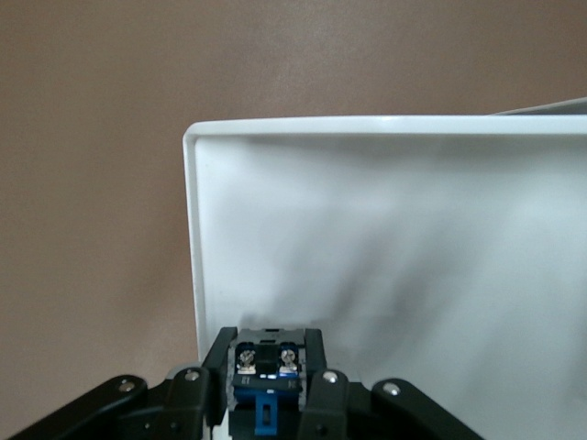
Please determine how far apart the spot at column 266, row 368 and the spot at pixel column 538, row 380 are. Tell me briefly. The distance is about 13.6 cm.
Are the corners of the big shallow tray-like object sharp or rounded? The corner that can be seen is slightly rounded.
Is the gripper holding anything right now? No, nothing can be seen held in the gripper.
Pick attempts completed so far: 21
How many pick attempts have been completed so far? So far, 21 pick attempts have been completed.
How far from the spot at pixel column 32, row 280 is the spot at pixel column 165, row 270? Tell me briefly. Close to 14.2 cm.
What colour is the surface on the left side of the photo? It is a plain brown or tan colour.
How far is the spot at column 266, row 368 from me, looking through this camera? Tell me briefly. It's about 13.3 cm away.
What's farther from the viewpoint: the spot at pixel column 165, row 270 or the spot at pixel column 538, row 380? Tell me briefly. My answer is the spot at pixel column 165, row 270.
